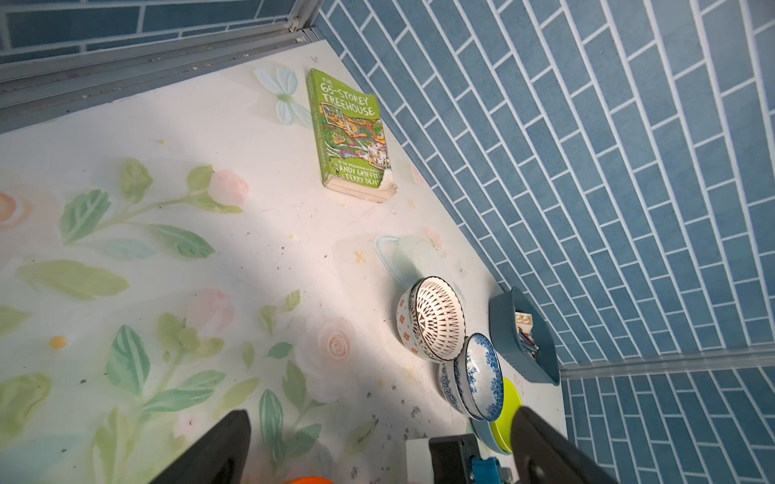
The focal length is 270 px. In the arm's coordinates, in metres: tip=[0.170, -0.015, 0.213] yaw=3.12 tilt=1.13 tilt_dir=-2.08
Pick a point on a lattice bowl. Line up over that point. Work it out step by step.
Lattice bowl: pixel (429, 311)
Going straight down, the gripper lands at: (205, 407)
Gap right in the image: about 0.287 m
Gap up in the image: about 0.126 m
Image right, in the arm's axes = (cos(yaw), sin(yaw)) = (cos(3.12), sin(3.12)) = (-1.000, 0.022)
Image up, in the arm's axes = (-sin(yaw), cos(yaw)) = (-0.022, -1.000)
Move = gap right * image right + gap up * image up = 0.287 * (-1.000, 0.022) + 0.126 * (-0.022, -1.000) = (-0.290, -0.120) m
Target = tip + move = (0.170, -0.015) + (-0.290, -0.120) = (-0.120, -0.135) m
Distance to move = sqrt((-0.290)^2 + (-0.120)^2) = 0.314 m
Already lined up (within 0.02 m)? 0.314 >= 0.02, so no
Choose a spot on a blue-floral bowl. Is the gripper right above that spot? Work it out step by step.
Blue-floral bowl: pixel (477, 367)
Going straight down, the gripper lands at: (205, 407)
Gap right in the image: about 0.401 m
Gap up in the image: about 0.053 m
Image right, in the arm's axes = (cos(yaw), sin(yaw)) = (cos(3.12), sin(3.12)) = (-1.000, 0.022)
Image up, in the arm's axes = (-sin(yaw), cos(yaw)) = (-0.022, -1.000)
Move = gap right * image right + gap up * image up = 0.401 * (-1.000, 0.022) + 0.053 * (-0.022, -1.000) = (-0.402, -0.044) m
Target = tip + move = (0.170, -0.015) + (-0.402, -0.044) = (-0.232, -0.059) m
Distance to move = sqrt((-0.402)^2 + (-0.044)^2) = 0.404 m
Lined up (within 0.02 m)? 0.404 >= 0.02, so no
